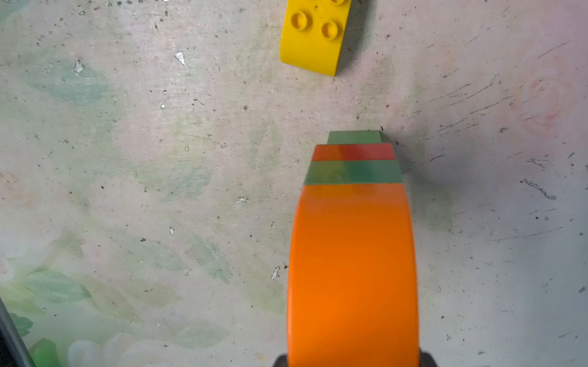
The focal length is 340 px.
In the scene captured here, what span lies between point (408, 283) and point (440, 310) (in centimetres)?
20.5

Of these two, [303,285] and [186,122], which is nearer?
[303,285]

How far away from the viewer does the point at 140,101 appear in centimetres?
22.9

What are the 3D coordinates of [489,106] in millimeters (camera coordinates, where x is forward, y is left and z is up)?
(193, -119, 44)

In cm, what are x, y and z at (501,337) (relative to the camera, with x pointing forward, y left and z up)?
(25.9, -16.7, -11.5)

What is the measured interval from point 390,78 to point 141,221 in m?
0.194

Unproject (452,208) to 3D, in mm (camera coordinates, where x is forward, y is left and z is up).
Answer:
(223, -109, -16)

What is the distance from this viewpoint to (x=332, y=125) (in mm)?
213

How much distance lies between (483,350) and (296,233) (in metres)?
0.259

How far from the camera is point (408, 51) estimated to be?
18.9 cm

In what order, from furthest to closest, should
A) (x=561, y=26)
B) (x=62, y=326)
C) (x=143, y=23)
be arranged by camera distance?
(x=62, y=326) > (x=143, y=23) > (x=561, y=26)

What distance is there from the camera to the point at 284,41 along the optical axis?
0.603 ft

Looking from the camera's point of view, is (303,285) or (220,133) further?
(220,133)

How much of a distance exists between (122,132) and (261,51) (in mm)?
104

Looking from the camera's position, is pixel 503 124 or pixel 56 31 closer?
pixel 503 124

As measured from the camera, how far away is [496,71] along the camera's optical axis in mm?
185

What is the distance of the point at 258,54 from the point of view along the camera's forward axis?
0.205m

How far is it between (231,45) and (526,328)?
28.8cm

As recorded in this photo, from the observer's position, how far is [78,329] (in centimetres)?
31.7

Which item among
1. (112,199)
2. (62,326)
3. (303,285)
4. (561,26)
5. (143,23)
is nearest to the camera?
(303,285)

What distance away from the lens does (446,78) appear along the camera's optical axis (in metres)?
0.191

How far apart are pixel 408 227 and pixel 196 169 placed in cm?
17.9

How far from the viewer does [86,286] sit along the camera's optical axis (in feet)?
0.974
